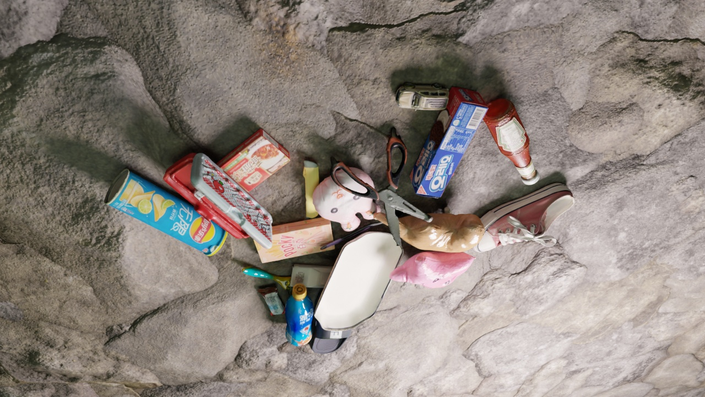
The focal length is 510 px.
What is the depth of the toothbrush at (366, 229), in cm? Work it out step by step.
Opposite edges: (322, 249), (400, 211)
Actual size across the line of sight ≈ 17.8 cm
Size in the image = √((400 - 322)² + (249 - 211)²) = 87 px
Depth = focal length × actual size / size in the image = 510 × 17.8 / 87 = 104.3 cm
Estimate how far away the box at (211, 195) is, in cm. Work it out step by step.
Opposite edges: (176, 162), (271, 246)
Actual size across the line of sight ≈ 21.9 cm
Size in the image = √((271 - 176)² + (246 - 162)²) = 127 px
Depth = focal length × actual size / size in the image = 510 × 21.9 / 127 = 87.9 cm
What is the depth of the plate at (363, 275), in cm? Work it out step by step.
Opposite edges: (380, 232), (335, 331)
Actual size across the line of sight ≈ 23.7 cm
Size in the image = √((380 - 335)² + (331 - 232)²) = 109 px
Depth = focal length × actual size / size in the image = 510 × 23.7 / 109 = 110.9 cm
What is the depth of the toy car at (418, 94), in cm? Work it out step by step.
Opposite edges: (395, 95), (448, 97)
Actual size across the line of sight ≈ 9.0 cm
Size in the image = √((448 - 395)² + (97 - 95)²) = 53 px
Depth = focal length × actual size / size in the image = 510 × 9.0 / 53 = 86.6 cm
